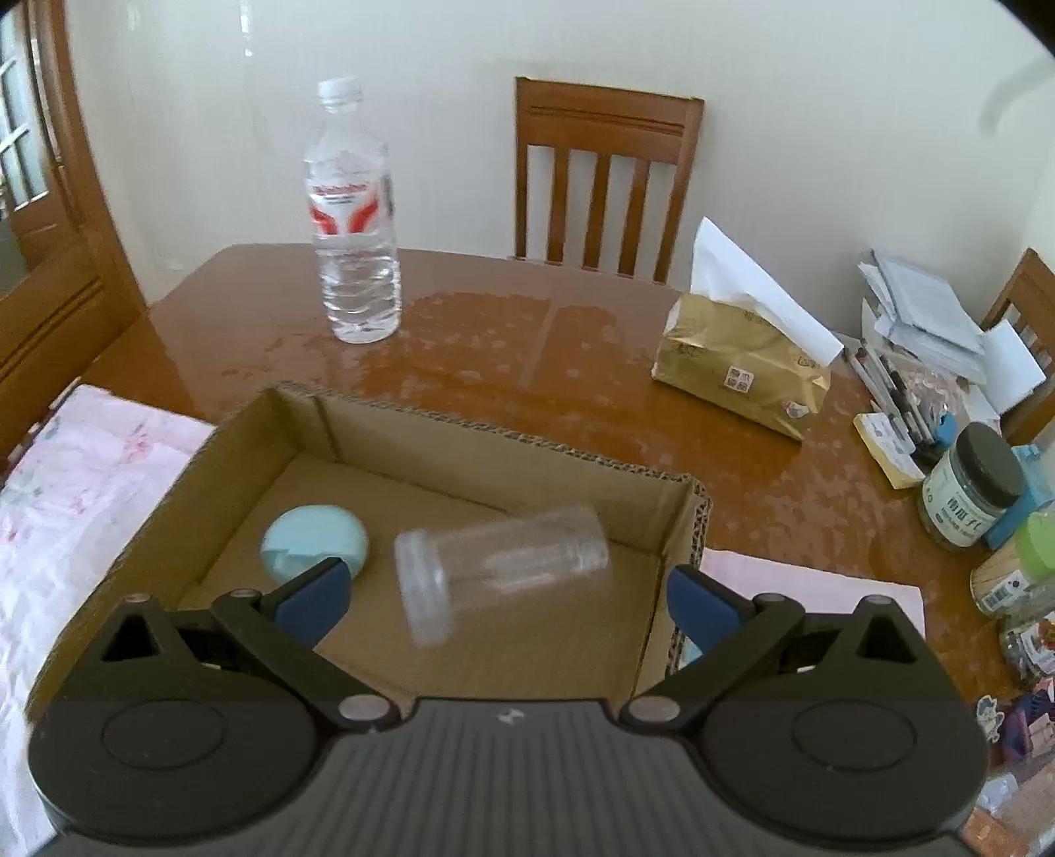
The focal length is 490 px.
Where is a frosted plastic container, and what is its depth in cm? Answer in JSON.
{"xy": [452, 572], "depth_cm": 20.6}
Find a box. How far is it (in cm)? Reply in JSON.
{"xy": [404, 468], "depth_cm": 27.5}
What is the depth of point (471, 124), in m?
0.92
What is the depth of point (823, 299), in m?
0.99
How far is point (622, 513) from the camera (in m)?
0.24
